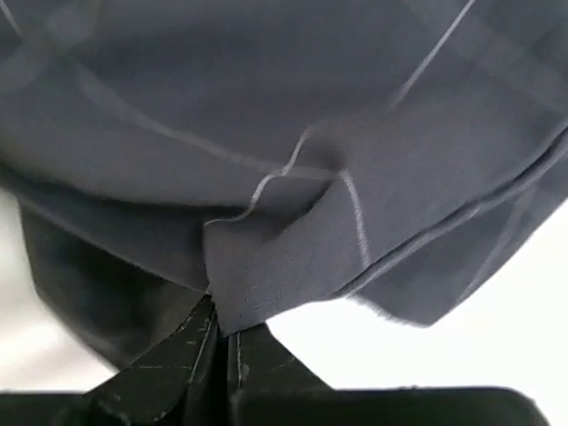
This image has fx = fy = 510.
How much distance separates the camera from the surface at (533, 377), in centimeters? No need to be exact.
about 27 centimeters
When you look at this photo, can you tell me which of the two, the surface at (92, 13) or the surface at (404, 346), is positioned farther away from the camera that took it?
the surface at (404, 346)
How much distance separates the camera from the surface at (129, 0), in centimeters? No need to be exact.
about 17 centimeters
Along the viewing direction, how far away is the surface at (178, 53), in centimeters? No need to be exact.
about 18 centimeters
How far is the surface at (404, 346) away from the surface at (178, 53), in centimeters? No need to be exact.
about 17 centimeters
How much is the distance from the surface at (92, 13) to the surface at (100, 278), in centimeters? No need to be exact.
about 9 centimeters
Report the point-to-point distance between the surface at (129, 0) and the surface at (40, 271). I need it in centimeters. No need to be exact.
about 10 centimeters
